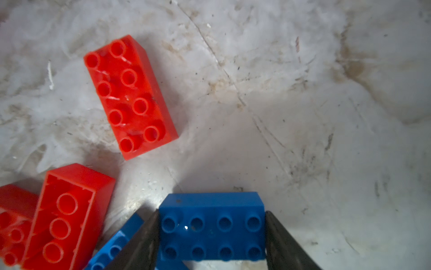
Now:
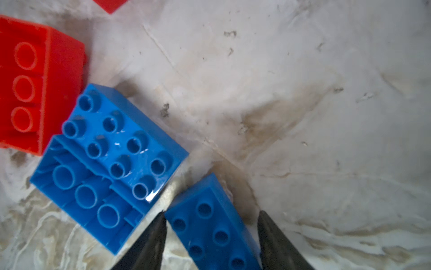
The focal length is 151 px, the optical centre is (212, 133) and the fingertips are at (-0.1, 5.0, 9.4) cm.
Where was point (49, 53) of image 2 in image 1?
[90, 208]
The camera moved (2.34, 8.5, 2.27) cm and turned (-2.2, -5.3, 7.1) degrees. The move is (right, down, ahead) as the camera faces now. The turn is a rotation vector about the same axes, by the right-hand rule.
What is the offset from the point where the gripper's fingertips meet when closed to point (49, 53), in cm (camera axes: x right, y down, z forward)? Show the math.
Match in image 1: (90, 208)
Lens distortion: small
Without the rotation = (90, 208) rotated by (2.2, 5.3, -7.1) degrees = (122, 209)
Disparity in y = 209 - 53 = 156 px
Pixels from centre = 209 - 133 = 76 px
Depth = (focal length * move down - pixels from centre * move ahead) / disparity = (151 * 8.5 - 76 * 2.27) / 156 = (1283.5 - 172.52) / 156 = 1110.98 / 156 = 7.1 cm
Right of the camera: about -7.7 cm
Down from the camera: about -3.5 cm
Offset = (right, down, depth) - fingertips = (-7.7, -3.5, 7.1) - (-0.1, 5.0, 9.4) = (-7.6, -8.5, -2.3) cm
Would closing now pinch that exact spot? no
